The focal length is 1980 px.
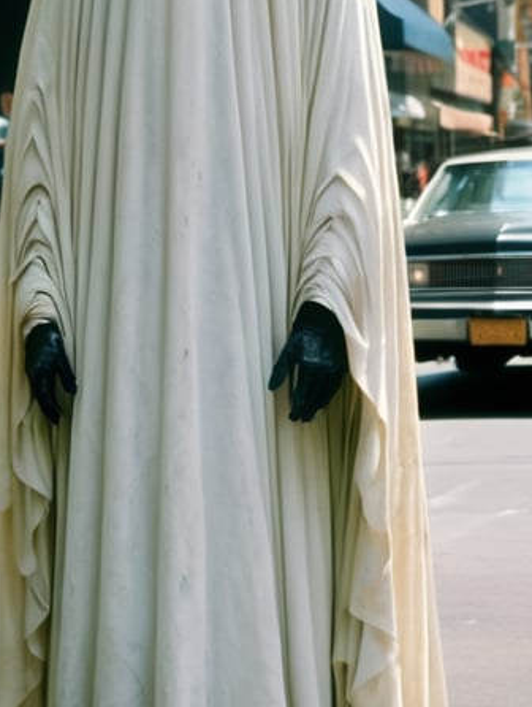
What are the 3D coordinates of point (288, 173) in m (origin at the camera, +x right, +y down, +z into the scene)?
(0.04, -0.33, 3.65)

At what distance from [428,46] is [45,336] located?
34.8 metres

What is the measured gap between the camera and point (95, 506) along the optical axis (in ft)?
11.8

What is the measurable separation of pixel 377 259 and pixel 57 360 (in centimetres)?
62

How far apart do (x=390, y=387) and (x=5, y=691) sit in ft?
3.08

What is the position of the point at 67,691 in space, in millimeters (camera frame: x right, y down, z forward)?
(-361, 613, 3595)

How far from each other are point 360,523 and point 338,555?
82mm

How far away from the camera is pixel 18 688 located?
12.4 ft

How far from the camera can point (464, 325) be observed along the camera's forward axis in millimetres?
13776

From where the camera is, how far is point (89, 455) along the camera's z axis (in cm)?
361

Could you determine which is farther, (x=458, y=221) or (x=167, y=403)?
(x=458, y=221)

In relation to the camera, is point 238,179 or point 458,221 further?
point 458,221

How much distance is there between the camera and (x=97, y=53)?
145 inches

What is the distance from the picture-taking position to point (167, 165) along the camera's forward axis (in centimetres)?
358

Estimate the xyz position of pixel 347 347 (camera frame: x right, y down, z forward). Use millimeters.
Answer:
(146, -10, 3562)

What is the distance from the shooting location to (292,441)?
11.8 ft

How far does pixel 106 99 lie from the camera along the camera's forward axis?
3.64 metres

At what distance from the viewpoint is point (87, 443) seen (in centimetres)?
361

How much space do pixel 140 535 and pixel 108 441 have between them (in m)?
0.18

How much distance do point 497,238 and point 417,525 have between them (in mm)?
10234
